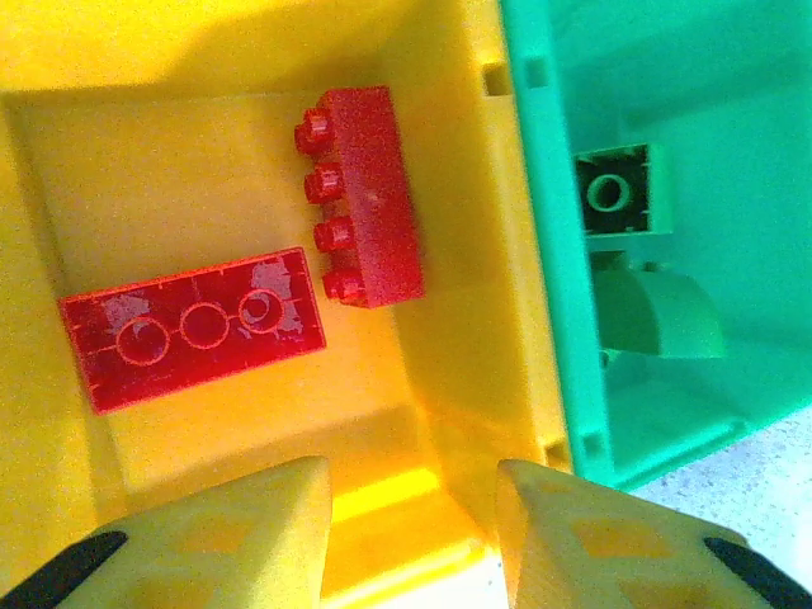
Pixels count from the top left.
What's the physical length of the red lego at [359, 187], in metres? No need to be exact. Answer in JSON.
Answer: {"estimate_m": 0.06}
